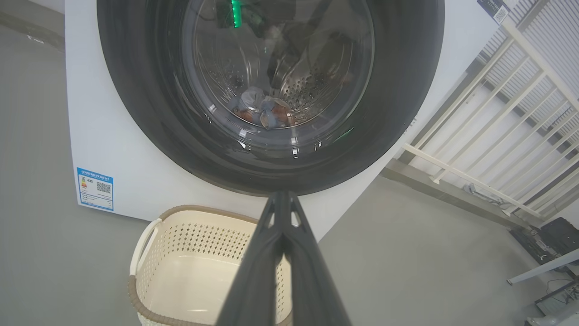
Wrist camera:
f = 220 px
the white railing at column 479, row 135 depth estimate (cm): 120
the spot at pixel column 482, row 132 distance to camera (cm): 118
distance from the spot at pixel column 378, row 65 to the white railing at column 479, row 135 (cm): 127
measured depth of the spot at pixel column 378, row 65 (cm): 33
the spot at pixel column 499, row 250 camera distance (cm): 120
